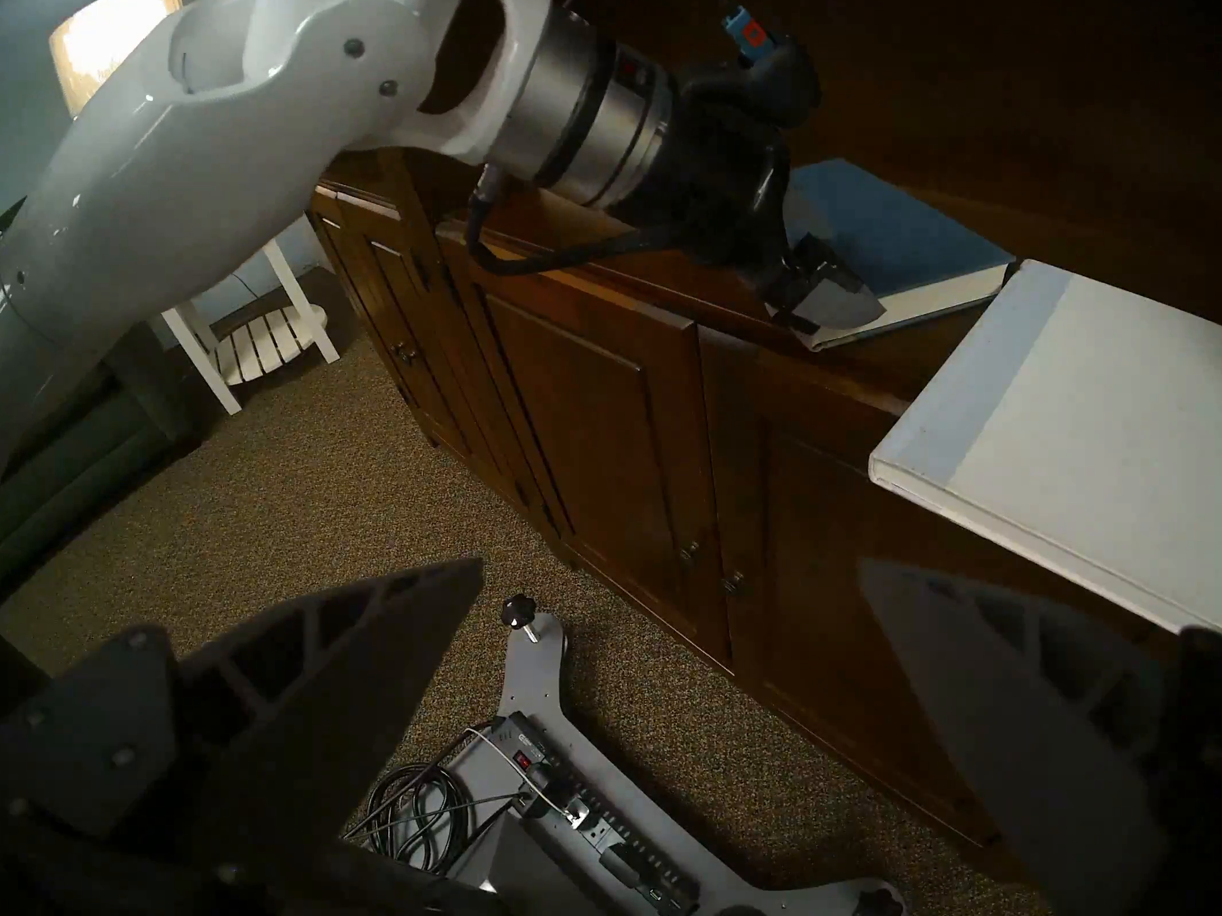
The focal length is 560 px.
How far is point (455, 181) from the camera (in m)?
0.65
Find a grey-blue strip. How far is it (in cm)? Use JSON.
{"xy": [948, 414], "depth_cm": 28.1}
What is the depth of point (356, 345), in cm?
200.5
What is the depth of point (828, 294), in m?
0.27
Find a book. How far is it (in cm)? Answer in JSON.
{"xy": [1102, 430], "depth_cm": 25.8}
